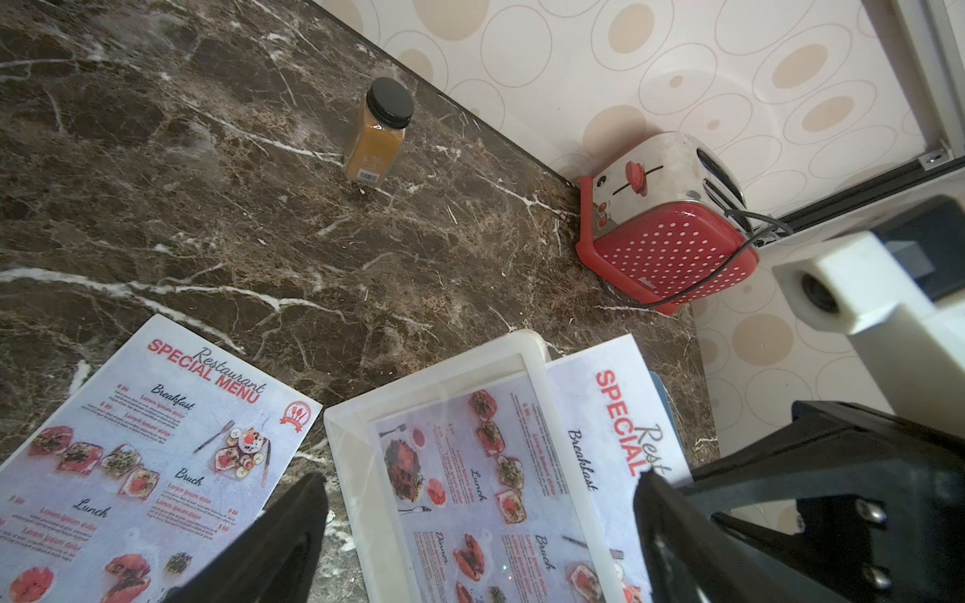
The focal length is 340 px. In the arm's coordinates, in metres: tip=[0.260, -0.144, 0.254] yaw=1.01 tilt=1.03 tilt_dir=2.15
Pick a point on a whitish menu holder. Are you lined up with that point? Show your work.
Whitish menu holder: at (514, 355)
Going straight down, the gripper lands at: (309, 475)
Error right in the picture ~ 0.053 m
Error up in the picture ~ 0.055 m
Picture right, in the arm's axes = (cos(yaw), sin(yaw)) = (cos(1.01), sin(1.01)) = (0.532, 0.847)
Picture up, in the arm's axes = (-sin(yaw), cos(yaw)) = (-0.847, 0.532)
Move = error right * picture right + error up * picture up = 0.053 * (0.532, 0.847) + 0.055 * (-0.847, 0.532) = (-0.018, 0.074) m
New position = tip + move = (0.260, -0.144) + (-0.018, 0.074) = (0.242, -0.070) m
Length of the move = sqrt((-0.018)**2 + 0.074**2) = 0.076 m
Lined up (within 0.02 m)? 0.076 >= 0.02, so no
